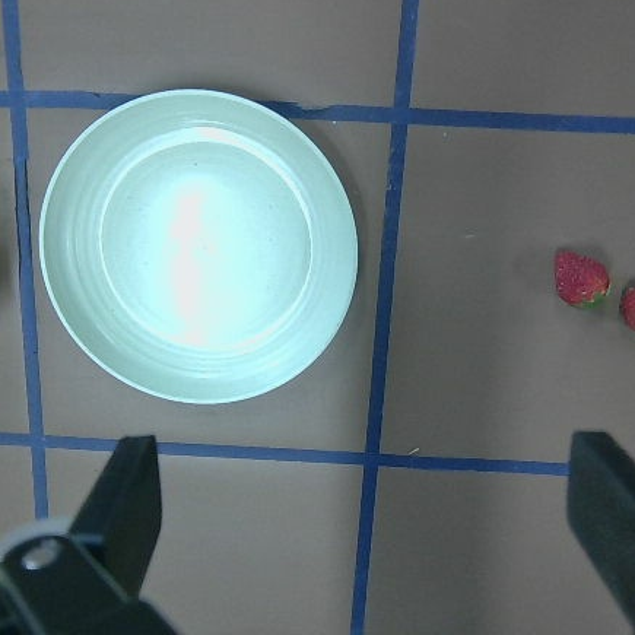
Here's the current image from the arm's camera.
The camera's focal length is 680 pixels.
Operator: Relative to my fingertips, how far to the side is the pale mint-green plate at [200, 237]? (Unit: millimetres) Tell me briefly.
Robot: About 89 millimetres to the left, I think.
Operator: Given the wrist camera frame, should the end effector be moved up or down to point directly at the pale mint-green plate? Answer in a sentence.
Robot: It has to go up to point at the pale mint-green plate.
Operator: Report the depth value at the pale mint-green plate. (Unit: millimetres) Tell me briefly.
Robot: Depth: 432 millimetres.
